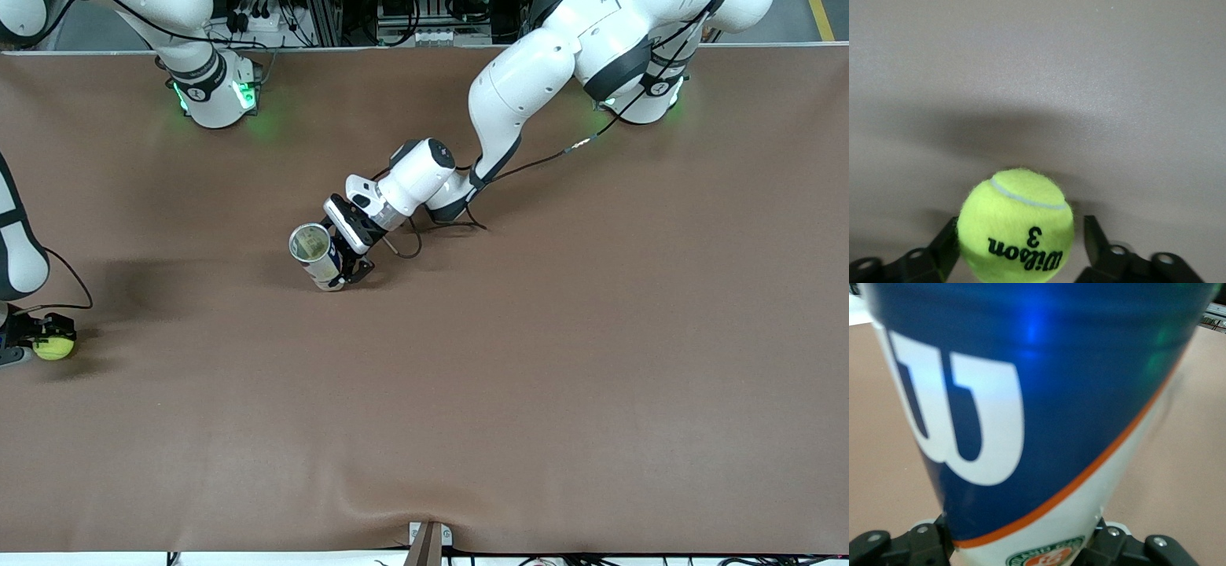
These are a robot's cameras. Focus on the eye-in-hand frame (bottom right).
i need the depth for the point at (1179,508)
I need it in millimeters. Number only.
242
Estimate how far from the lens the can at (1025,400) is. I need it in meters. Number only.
0.056
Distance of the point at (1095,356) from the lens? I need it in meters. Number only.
0.058
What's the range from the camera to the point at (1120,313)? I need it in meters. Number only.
0.055
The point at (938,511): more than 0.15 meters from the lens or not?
Yes
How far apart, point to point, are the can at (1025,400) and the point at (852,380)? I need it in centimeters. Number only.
38.7
